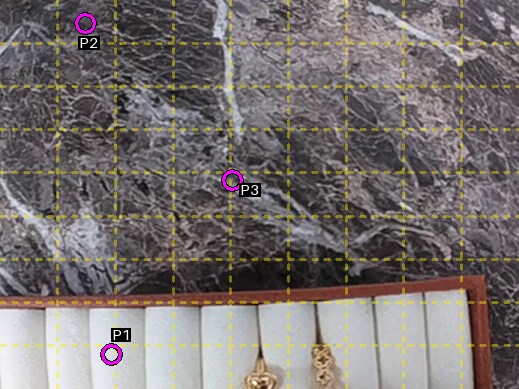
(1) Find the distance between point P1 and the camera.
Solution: 10.7cm.
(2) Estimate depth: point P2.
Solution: 15.9cm.
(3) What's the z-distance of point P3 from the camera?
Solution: 14.1cm.
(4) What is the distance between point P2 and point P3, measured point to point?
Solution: 8.9cm.
